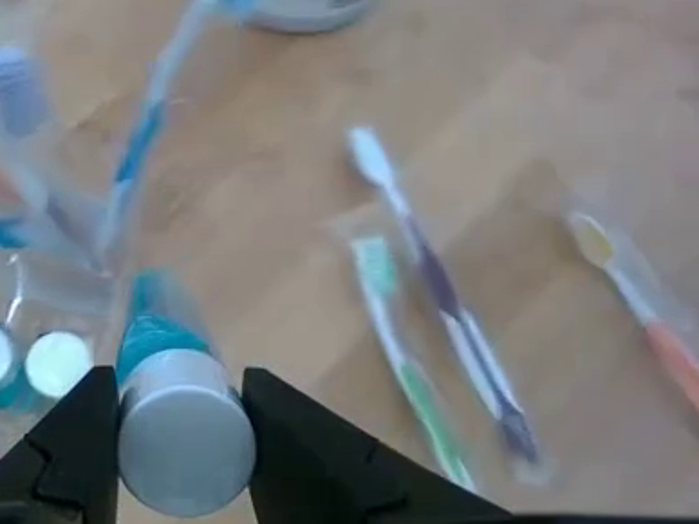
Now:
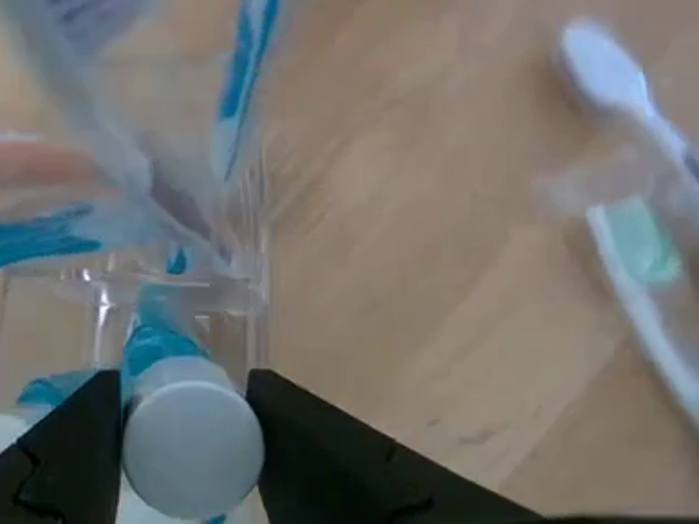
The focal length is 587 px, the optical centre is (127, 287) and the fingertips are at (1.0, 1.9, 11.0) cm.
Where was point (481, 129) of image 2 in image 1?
[299, 182]
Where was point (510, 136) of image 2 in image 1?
[315, 189]
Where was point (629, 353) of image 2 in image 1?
[370, 335]
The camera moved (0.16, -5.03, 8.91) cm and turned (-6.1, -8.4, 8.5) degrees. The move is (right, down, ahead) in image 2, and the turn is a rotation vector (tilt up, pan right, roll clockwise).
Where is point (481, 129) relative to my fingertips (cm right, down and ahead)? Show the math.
In image 1: (299, 182)
Lens distortion: small
With the camera's turn undone = (299, 182) rotated by (6.1, 8.4, -8.5) degrees = (379, 75)
Shift in x = 379 - 481 = -102 px
Pixels from centre = 379 - 127 = 252 px
Depth = (focal length * move right - pixels from centre * move ahead) / shift = (587 * 0.16 - 252 * 8.91) / (-102) = (93.92 - 2245.32) / (-102) = -2151.4 / (-102) = 21.1 cm
Right of the camera = (x - centre x) * depth / focal length = (481 - 127) * 21.1 / 587 = 12.7 cm
Down from the camera = (y - centre y) * depth / focal length = (129 - 287) * 21.1 / 587 = -5.7 cm
Offset = (right, down, depth) - fingertips = (12.7, -5.7, 21.1) - (1.0, 1.9, 11.0) = (11.7, -7.6, 10.1) cm
Is that point where the fingertips would close? no
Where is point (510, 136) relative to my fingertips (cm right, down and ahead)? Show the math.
In image 1: (315, 189)
Lens distortion: small
With the camera's turn undone = (315, 189) rotated by (6.1, 8.4, -8.5) degrees = (398, 79)
Shift in x = 398 - 510 = -112 px
Pixels from centre = 398 - 127 = 271 px
Depth = (focal length * move right - pixels from centre * move ahead) / shift = (587 * 0.16 - 271 * 8.91) / (-112) = (93.92 - 2414.61) / (-112) = -2320.69 / (-112) = 20.7 cm
Right of the camera ~ 13.7 cm
Down from the camera ~ -5.4 cm
Offset = (right, down, depth) - fingertips = (13.7, -5.4, 20.7) - (1.0, 1.9, 11.0) = (12.7, -7.3, 9.7) cm
Is that point where the fingertips would close? no
